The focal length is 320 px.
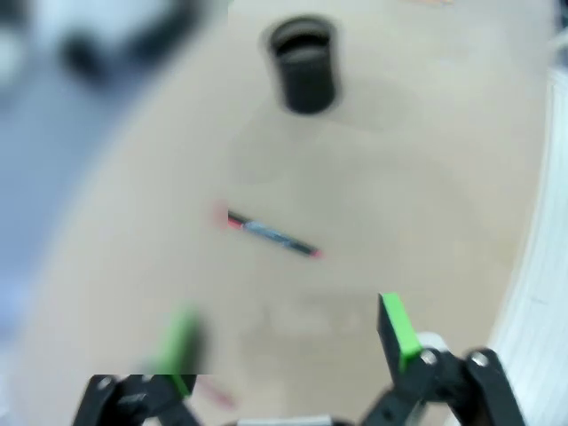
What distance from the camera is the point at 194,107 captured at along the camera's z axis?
449mm

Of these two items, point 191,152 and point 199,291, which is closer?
point 199,291

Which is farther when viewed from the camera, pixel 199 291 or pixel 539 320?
pixel 539 320

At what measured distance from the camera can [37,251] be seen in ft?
1.420

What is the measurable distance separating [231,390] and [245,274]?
5.23 inches

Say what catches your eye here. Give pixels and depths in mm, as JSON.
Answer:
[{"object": "dark pen", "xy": [270, 235], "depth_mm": 359}, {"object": "holder", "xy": [304, 63], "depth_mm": 314}]

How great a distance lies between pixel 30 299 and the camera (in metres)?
0.406

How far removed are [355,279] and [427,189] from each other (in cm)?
13.3

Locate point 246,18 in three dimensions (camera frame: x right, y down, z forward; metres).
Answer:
(-0.071, -0.361, 0.498)

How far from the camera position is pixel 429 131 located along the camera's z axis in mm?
366

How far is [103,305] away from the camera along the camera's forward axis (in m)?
0.377

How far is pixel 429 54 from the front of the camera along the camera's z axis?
0.401m

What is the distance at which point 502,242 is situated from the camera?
0.311 metres

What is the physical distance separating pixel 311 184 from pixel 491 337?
273mm

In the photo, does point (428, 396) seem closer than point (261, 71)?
Yes

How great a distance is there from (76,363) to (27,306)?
15.8cm

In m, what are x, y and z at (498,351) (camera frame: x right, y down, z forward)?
(0.323, 0.201, 0.385)

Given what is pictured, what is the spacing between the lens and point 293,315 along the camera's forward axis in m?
0.333
